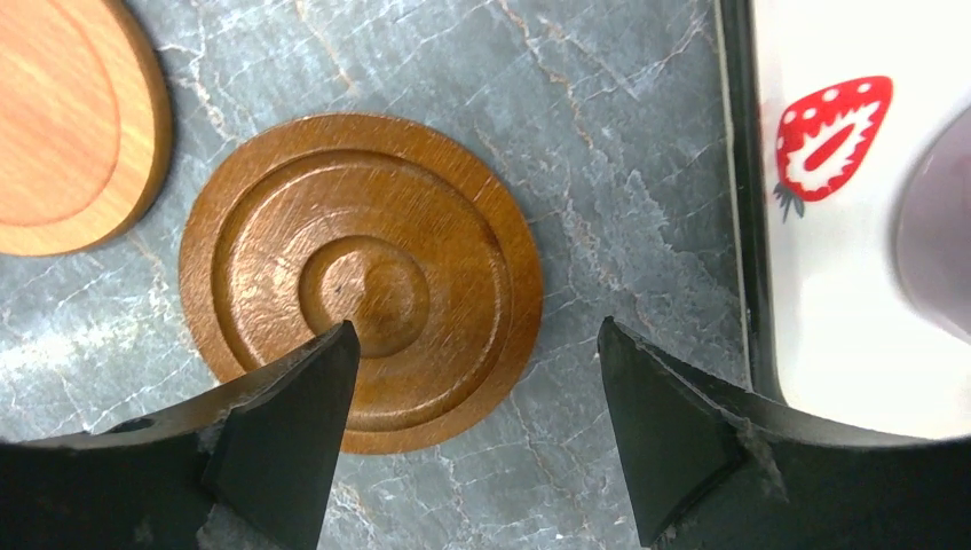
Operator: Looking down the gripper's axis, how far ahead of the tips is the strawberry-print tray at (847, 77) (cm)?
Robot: About 4.8cm.
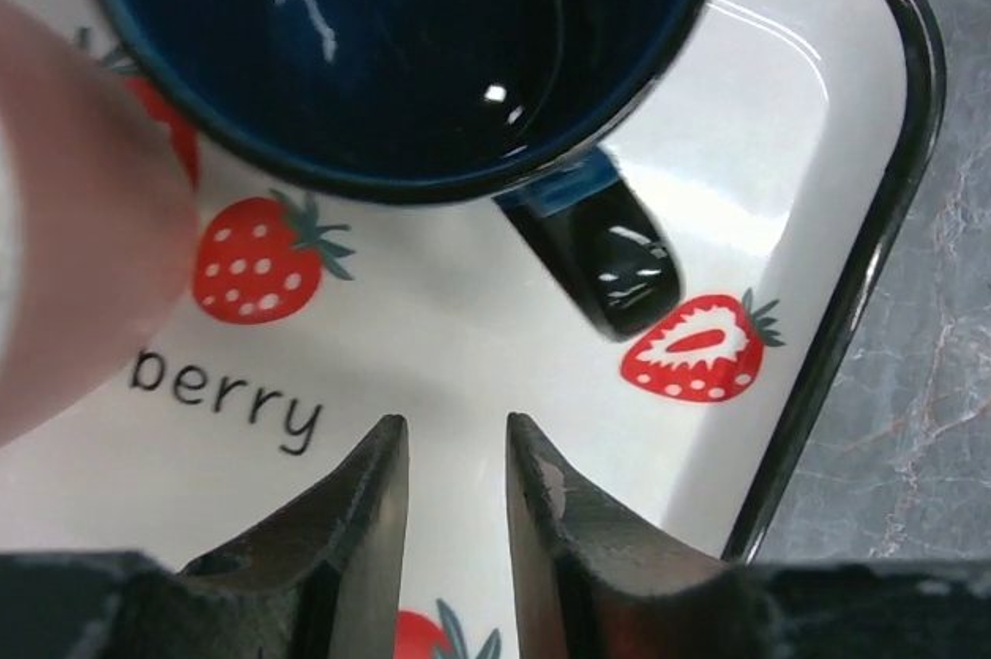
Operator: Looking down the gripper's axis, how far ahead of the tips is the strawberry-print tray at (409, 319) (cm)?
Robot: About 4.2cm.
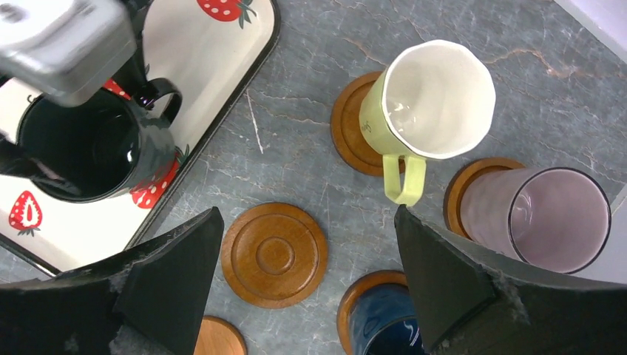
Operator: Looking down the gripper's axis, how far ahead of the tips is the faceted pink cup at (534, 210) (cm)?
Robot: About 10.2cm.
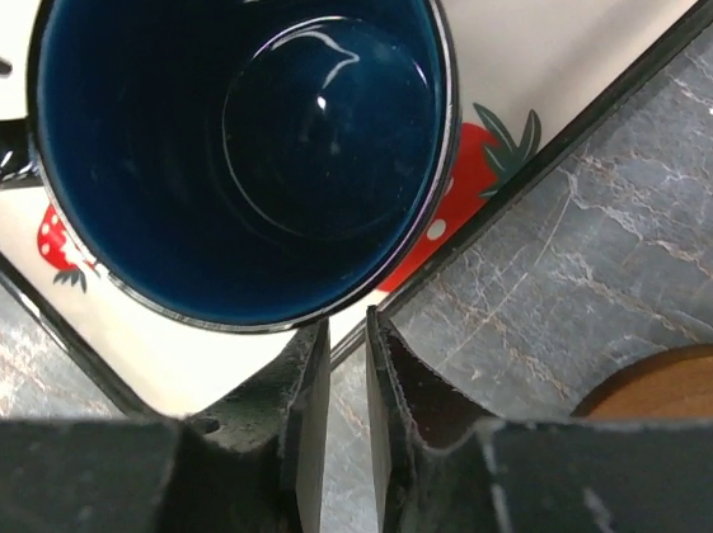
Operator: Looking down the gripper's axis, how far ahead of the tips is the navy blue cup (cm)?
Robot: About 6.2cm.
